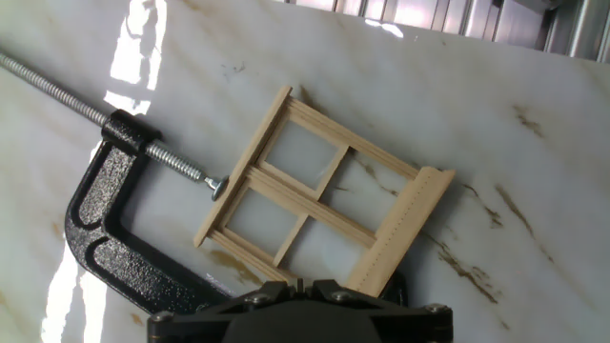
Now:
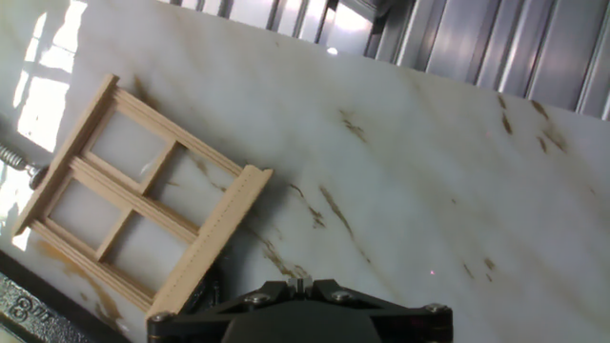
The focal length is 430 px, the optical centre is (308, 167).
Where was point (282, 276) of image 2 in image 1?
[458, 278]
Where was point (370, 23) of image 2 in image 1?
[540, 16]
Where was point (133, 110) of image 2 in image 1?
[307, 119]
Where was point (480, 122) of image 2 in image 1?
out of view
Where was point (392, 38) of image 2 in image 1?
[564, 30]
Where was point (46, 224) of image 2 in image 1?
[225, 234]
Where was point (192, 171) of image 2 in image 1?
[360, 175]
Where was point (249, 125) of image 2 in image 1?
[418, 127]
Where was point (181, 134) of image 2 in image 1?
[355, 140]
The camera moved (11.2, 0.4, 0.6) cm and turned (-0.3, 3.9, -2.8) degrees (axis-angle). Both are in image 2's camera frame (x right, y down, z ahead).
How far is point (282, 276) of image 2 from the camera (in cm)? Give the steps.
Match in image 1: (458, 278)
Lens distortion: small
With the camera's turn undone = (458, 278) rotated by (0.3, -3.9, 2.8) degrees = (420, 280)
Parallax in x = 420 - 282 = 138 px
Pixels from centre = 420 - 308 = 112 px
Depth = (focal length * move right - pixels from centre * move ahead) / parallax = (430 * 11.2 - 112 * 0.6) / 138 = (4816 - 67.2) / 138 = 4748.8 / 138 = 34.4 cm
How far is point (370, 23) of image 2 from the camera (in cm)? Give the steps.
Match in image 1: (540, 16)
Lens distortion: small
With the camera's turn undone = (540, 16) rotated by (0.3, -3.9, 2.8) degrees = (511, 29)
Parallax in x = 511 - 370 = 141 px
Pixels from centre = 511 - 308 = 203 px
Depth = (focal length * move right - pixels from centre * move ahead) / parallax = (430 * 11.2 - 203 * 0.6) / 141 = (4816 - 121.8) / 141 = 4694.2 / 141 = 33.3 cm
